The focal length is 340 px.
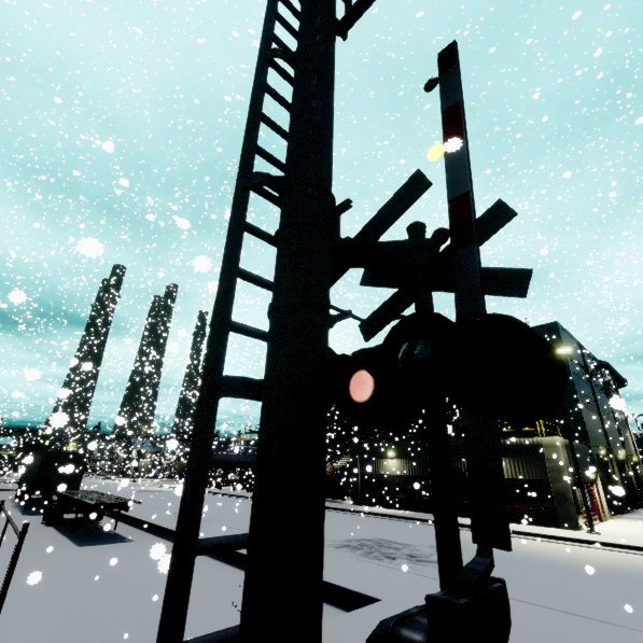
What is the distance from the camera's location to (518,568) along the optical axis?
12.1 metres

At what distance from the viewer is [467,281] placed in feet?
10.1

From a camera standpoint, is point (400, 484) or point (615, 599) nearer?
point (615, 599)

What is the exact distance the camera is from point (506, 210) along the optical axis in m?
3.12

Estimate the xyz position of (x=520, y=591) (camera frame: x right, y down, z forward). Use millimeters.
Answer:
(5581, 7542, 9698)

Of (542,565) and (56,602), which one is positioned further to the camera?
(542,565)

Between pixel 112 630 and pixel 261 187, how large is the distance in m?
9.19

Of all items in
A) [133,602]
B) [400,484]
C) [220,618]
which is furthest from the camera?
[400,484]

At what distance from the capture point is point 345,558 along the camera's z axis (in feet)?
38.8

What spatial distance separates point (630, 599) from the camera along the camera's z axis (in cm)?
927

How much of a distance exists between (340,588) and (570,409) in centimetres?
2648

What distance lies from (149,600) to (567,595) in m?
11.2

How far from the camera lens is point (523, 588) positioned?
32.8ft

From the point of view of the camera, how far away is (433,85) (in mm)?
4178

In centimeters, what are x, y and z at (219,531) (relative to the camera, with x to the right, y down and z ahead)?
(-471, 969, 1624)

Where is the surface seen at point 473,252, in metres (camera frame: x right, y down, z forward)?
(1.39, -0.63, 3.11)

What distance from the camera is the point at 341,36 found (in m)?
4.43

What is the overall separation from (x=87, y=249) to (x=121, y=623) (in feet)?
31.2

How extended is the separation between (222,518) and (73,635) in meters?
17.0

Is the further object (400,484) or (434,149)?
(400,484)

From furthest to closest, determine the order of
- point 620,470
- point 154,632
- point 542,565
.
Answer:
point 620,470 > point 542,565 > point 154,632

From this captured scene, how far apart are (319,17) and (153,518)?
22.6 meters

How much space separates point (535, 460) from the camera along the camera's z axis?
842 inches
